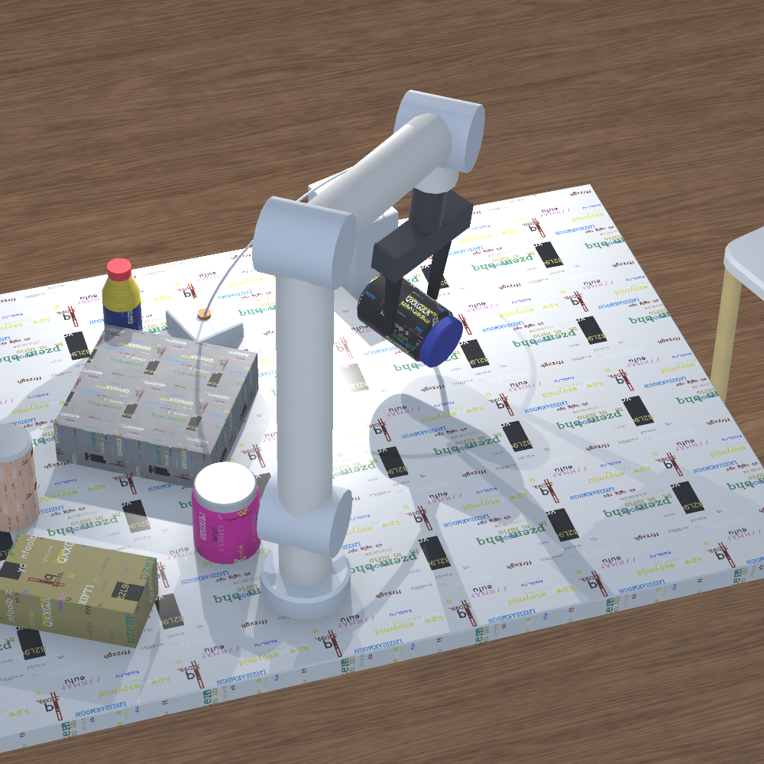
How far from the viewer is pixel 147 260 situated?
4520mm

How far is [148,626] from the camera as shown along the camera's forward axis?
293.2cm

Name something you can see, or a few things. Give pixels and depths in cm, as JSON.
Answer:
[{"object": "jar", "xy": [414, 322], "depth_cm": 314.0}]

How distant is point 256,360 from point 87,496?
278mm

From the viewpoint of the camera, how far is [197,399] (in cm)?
312.6

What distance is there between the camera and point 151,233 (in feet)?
15.018

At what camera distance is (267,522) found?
2.871m

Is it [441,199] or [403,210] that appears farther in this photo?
[403,210]

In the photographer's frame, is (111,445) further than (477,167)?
No

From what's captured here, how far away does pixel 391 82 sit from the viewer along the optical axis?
16.178 feet

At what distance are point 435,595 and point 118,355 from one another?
0.523 metres

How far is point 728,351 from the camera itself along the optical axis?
394.7 centimetres

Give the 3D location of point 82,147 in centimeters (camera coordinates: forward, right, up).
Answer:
(476.3, -55.5, 43.5)

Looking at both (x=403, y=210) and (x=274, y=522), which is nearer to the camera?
(x=274, y=522)

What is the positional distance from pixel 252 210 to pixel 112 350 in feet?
4.816

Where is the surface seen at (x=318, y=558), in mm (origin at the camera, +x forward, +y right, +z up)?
(2908, -72, -201)

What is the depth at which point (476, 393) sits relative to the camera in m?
3.234

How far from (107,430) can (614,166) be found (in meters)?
1.880
